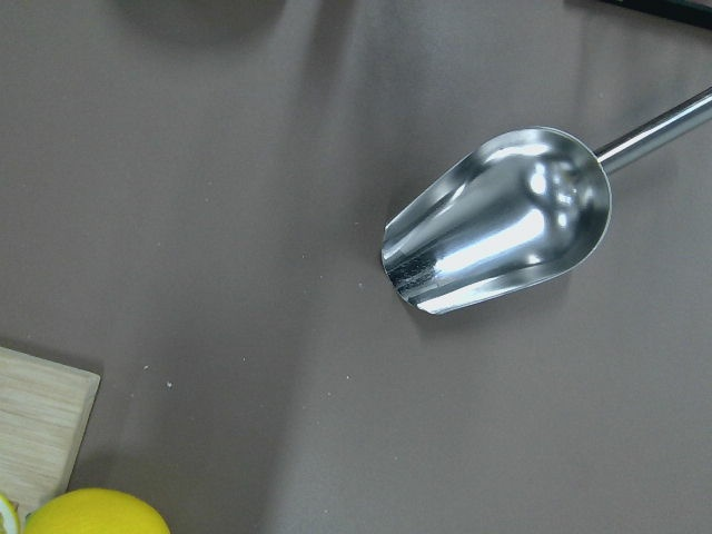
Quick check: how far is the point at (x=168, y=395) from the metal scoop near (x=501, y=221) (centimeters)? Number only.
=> 24.9
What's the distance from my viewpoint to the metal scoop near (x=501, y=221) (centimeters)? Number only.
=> 34.1
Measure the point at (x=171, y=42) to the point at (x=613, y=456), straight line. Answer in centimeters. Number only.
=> 42.3
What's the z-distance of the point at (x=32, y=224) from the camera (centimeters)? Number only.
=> 35.2
